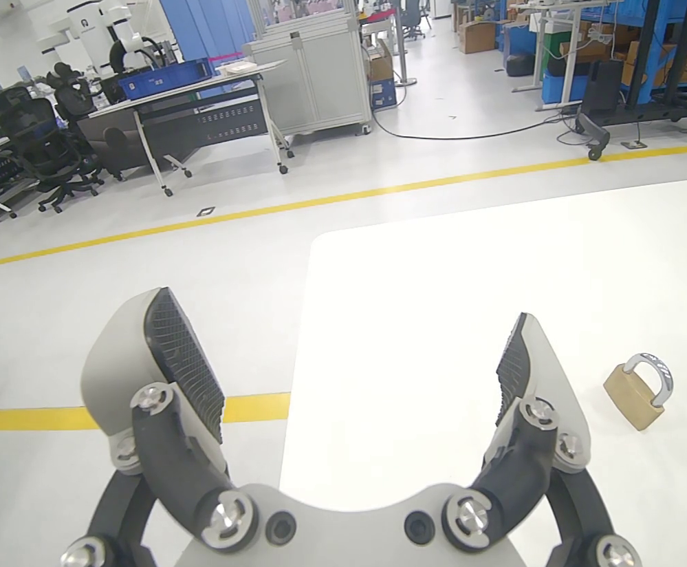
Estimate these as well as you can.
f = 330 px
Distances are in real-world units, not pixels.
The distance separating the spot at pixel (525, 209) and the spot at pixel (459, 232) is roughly 110mm.
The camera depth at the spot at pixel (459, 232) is 472mm.
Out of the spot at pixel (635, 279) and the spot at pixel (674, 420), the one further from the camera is the spot at pixel (635, 279).
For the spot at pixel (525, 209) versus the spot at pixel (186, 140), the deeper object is the spot at pixel (186, 140).
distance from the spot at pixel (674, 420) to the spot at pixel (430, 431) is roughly 199mm
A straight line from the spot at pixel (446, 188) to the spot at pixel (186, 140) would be 2344mm long.
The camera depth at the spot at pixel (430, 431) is 278mm.
